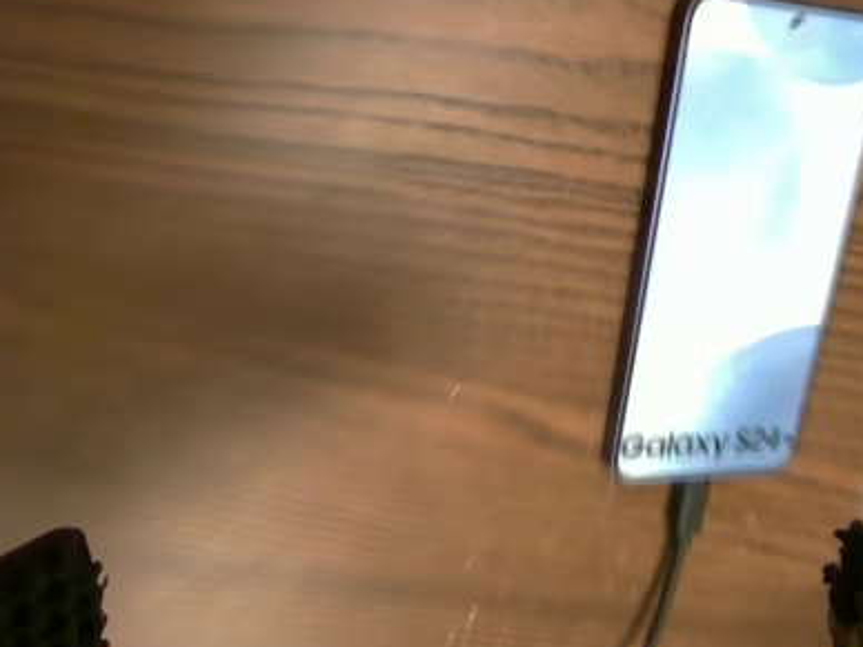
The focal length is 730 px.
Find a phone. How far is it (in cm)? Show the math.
Pixel: (768, 107)
Edges: (681, 478), (794, 2)
Apparent span = sqrt((794 - 681)^2 + (478 - 2)^2) = 489 px
Real span: about 15.6 cm
Depth = focal length * real span / apparent span = 730 * 15.6 / 489 = 23.3 cm
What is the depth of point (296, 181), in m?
0.196
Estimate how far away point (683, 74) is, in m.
0.210
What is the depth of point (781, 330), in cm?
24.6
